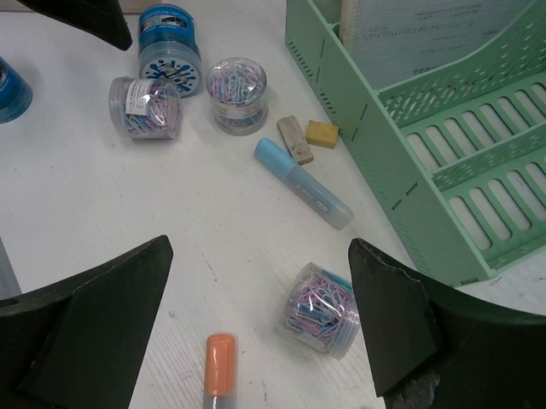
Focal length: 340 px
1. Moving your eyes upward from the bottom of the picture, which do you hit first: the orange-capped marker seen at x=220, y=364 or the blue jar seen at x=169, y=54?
the orange-capped marker
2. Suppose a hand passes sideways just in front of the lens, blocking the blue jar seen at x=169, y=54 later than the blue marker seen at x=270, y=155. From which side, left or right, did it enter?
right
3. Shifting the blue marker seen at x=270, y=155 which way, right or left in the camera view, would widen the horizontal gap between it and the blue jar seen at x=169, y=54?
right
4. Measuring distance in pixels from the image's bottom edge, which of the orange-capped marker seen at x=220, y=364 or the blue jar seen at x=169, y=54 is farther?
the blue jar
